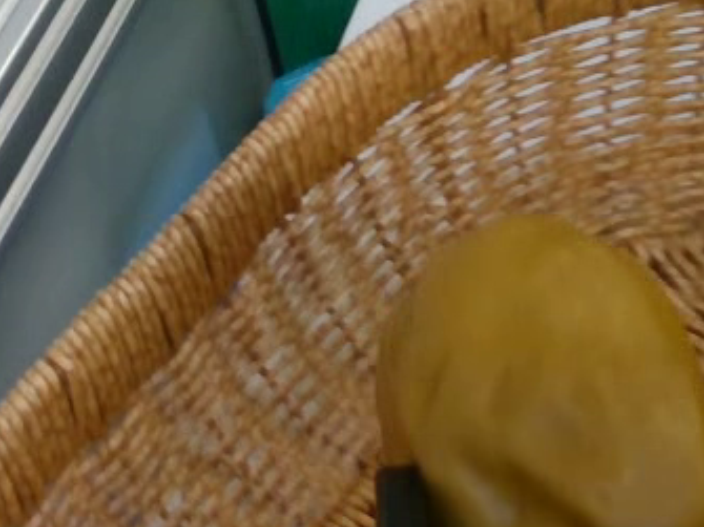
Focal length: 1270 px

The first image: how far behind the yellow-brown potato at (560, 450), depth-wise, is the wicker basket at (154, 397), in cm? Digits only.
11.0
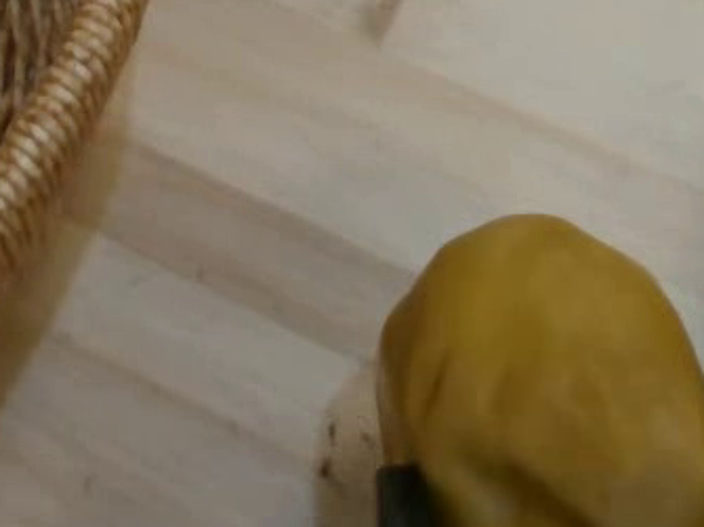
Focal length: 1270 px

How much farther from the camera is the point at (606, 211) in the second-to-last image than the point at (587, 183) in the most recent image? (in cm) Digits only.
6.2
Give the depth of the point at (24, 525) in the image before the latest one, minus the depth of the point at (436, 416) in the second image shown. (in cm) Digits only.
8.0
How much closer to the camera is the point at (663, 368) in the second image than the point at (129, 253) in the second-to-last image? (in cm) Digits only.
55.9
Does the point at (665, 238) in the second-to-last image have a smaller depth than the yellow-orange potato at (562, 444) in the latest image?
no
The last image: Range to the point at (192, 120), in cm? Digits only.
28.3
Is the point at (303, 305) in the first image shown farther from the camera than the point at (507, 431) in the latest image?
yes
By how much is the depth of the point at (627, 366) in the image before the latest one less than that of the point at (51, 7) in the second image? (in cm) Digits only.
11.0
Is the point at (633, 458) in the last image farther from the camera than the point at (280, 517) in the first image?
no
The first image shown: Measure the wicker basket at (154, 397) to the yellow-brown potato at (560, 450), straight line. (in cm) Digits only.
13.1
